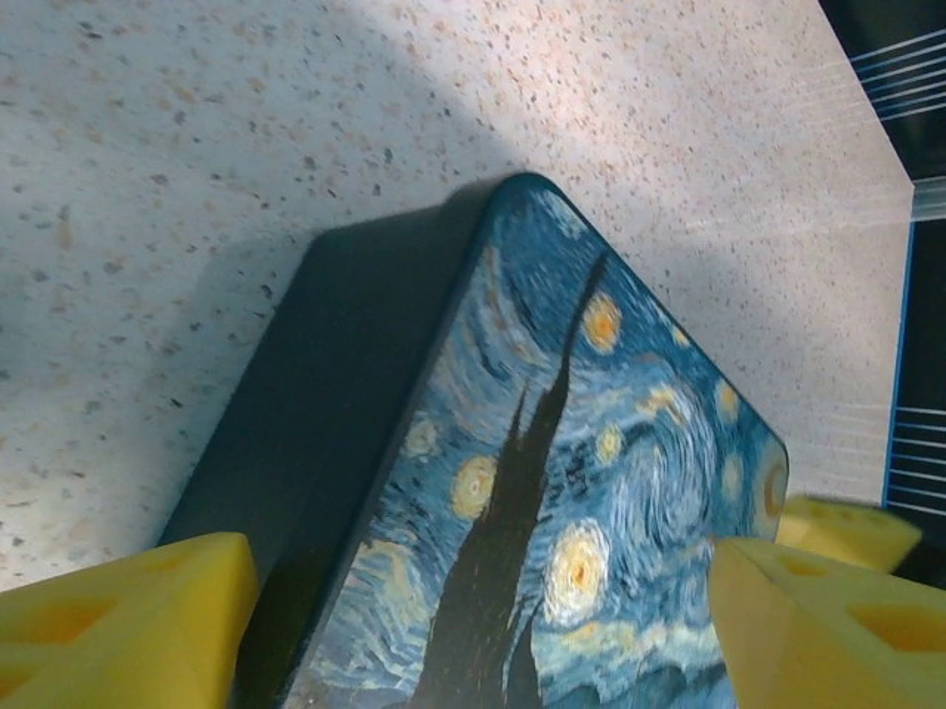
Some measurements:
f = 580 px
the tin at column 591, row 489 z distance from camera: 126 millimetres
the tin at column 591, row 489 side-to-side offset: 24 millimetres to the right
